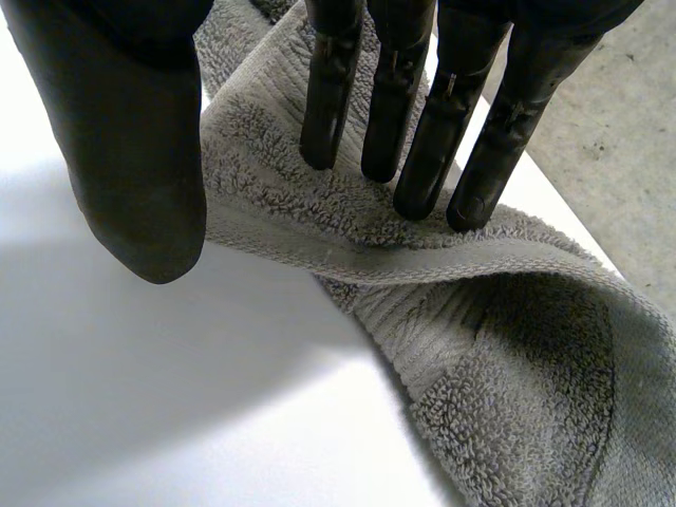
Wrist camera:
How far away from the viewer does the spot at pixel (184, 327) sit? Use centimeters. 10.1
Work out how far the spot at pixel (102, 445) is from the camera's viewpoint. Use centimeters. 8.1
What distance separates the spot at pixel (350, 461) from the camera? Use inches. 4.3
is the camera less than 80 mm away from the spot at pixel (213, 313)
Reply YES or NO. NO
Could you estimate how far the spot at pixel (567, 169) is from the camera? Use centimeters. 59.8
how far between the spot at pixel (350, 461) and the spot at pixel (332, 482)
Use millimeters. 8
